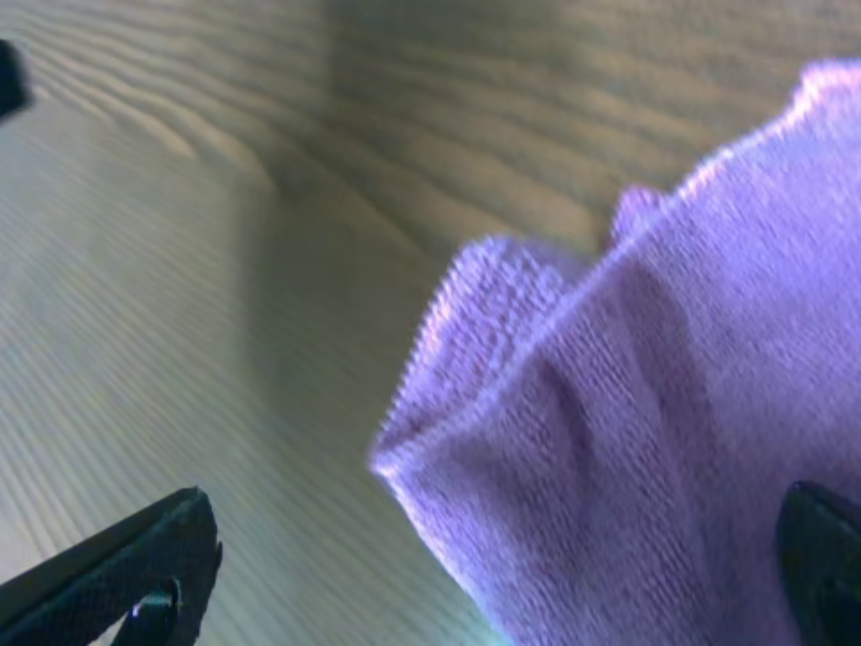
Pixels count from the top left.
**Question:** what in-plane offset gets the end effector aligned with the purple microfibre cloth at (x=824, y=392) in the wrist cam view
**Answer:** Right: 6.8 cm, then up: 1.0 cm.

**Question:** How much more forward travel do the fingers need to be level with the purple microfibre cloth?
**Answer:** 2.9 cm.

